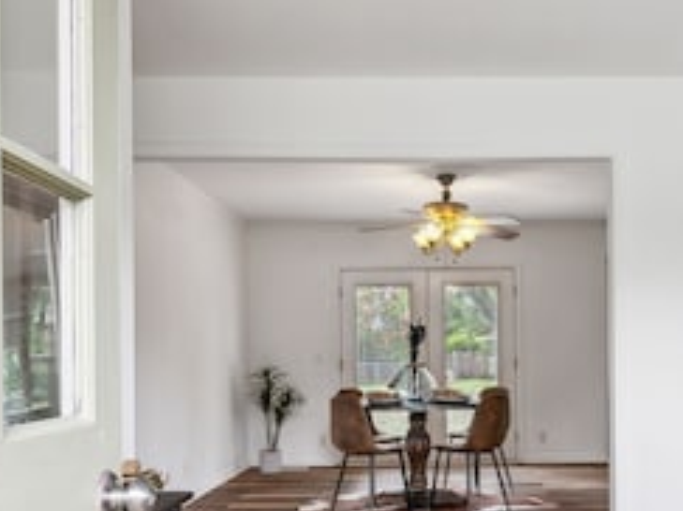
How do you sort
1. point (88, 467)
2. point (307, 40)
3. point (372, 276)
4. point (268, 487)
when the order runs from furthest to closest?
point (372, 276)
point (268, 487)
point (307, 40)
point (88, 467)

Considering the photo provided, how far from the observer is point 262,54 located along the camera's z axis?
12.7 ft

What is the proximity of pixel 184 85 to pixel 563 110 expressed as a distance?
1854 millimetres

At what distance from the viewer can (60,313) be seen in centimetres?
102

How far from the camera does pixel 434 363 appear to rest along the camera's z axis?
8333 mm

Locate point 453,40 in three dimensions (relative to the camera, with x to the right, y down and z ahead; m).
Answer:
(0.51, -0.91, 3.60)

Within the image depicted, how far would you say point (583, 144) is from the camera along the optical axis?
13.1ft

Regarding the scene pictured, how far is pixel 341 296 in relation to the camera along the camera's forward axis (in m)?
8.52

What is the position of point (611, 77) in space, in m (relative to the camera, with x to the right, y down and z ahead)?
(1.34, -0.87, 3.96)

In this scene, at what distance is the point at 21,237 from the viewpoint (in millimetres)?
936

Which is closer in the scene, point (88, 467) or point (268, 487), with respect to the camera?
point (88, 467)

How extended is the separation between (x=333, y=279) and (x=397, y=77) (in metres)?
4.63

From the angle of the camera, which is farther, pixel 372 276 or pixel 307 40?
pixel 372 276

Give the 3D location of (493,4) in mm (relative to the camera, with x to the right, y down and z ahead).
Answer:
(609, -960, 3236)

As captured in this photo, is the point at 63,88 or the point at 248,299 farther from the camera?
the point at 248,299

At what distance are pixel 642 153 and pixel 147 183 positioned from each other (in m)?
3.29

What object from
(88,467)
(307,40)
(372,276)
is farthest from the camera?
(372,276)

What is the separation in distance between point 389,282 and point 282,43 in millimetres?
4998

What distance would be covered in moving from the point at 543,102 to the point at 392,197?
10.4 feet

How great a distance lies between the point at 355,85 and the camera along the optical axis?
4.11 meters

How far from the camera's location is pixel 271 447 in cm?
807

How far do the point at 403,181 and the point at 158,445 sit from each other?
2715 millimetres

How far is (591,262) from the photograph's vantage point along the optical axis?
827 cm
